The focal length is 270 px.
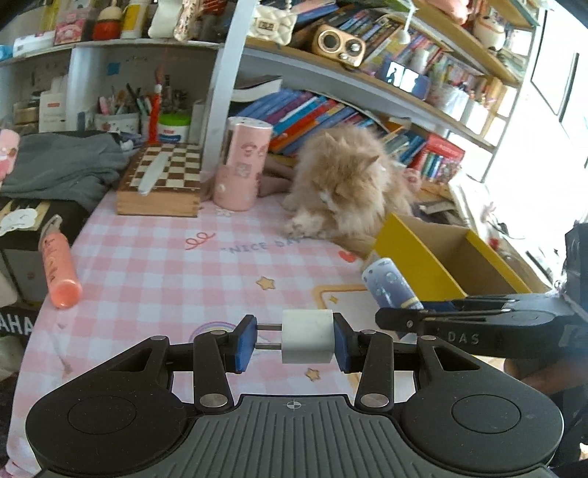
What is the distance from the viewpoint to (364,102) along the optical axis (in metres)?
0.792

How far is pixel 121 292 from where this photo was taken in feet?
0.911

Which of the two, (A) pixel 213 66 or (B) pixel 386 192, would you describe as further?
(A) pixel 213 66

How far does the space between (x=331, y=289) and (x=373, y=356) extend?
0.316 metres

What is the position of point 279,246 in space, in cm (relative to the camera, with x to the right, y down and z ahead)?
(-2.7, -1.2, 44.5)

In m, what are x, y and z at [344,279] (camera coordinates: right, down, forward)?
(0.077, 0.041, 0.423)

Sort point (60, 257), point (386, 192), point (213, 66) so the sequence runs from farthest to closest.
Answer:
point (213, 66)
point (386, 192)
point (60, 257)

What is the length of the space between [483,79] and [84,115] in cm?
127.6

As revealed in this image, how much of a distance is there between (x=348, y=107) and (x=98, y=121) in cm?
70.2

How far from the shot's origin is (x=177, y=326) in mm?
271

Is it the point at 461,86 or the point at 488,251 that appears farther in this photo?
the point at 461,86

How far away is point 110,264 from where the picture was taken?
0.995ft

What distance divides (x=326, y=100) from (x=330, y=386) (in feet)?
2.189

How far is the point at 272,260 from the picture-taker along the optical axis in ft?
1.352

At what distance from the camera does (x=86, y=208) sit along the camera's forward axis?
1.211 feet

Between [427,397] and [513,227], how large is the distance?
0.978m

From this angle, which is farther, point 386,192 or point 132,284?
point 386,192

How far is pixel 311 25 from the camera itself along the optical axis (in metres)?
0.492

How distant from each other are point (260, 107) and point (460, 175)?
0.598 m

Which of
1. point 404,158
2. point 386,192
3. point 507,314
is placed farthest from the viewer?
point 404,158

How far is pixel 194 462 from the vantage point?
0.128 feet

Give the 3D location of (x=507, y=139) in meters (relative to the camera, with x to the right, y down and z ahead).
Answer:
(0.775, -0.418, 0.718)

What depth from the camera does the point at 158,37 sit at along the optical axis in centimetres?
36.1
